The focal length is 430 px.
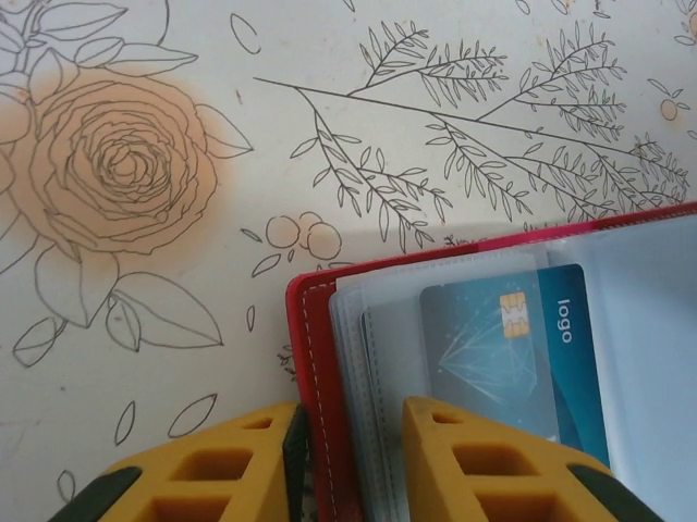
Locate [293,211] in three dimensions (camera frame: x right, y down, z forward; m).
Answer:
(-0.012, -0.012, 0.106)

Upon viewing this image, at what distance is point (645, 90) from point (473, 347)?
122 mm

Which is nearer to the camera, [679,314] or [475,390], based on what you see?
[475,390]

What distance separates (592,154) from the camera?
0.14 m

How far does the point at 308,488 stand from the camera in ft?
0.33

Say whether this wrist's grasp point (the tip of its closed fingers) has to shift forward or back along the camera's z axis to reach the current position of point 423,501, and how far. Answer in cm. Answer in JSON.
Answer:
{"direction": "back", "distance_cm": 2.2}

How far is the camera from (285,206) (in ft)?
0.34

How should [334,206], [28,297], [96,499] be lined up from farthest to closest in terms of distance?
1. [334,206]
2. [28,297]
3. [96,499]

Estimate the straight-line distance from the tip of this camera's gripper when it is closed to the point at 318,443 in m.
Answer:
0.01

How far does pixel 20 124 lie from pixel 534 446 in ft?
0.38

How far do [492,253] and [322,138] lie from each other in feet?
0.17

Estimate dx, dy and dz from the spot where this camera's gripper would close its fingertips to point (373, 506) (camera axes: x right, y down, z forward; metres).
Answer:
(0.005, 0.020, 0.002)

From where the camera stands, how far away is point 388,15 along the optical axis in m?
0.12

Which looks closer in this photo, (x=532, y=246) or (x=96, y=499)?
(x=96, y=499)

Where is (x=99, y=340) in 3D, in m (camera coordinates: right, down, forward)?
(-0.051, 0.017, 0.090)

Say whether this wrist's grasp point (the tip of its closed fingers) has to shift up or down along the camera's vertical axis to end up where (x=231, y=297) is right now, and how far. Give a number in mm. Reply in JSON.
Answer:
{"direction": "up", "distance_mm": 27}

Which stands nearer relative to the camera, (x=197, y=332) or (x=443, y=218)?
(x=197, y=332)

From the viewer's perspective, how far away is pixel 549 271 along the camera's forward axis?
113 millimetres

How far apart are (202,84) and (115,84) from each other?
0.02 metres

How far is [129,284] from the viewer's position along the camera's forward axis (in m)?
0.09

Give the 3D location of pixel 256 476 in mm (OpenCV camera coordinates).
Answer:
(-13, 31, 61)

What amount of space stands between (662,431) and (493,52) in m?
0.12

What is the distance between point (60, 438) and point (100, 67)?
0.260 ft

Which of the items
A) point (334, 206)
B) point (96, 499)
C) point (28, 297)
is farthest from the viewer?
point (334, 206)

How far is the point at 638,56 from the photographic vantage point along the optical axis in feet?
0.50

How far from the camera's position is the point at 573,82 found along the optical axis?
0.460ft

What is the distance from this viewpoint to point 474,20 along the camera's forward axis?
0.13 meters
